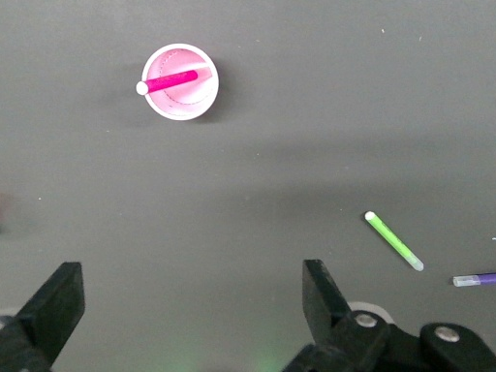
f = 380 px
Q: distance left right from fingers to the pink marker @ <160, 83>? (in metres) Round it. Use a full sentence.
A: Measured left/right from the fingertips, the pink marker @ <160, 83> sits 0.06 m to the left.
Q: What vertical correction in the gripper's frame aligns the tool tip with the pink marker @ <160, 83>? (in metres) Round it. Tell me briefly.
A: You'd move 0.11 m up.
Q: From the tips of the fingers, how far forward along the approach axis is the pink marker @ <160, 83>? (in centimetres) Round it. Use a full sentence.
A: Ignoring sideways offset, the pink marker @ <160, 83> is ahead of the fingertips along the gripper's axis by 29 cm.
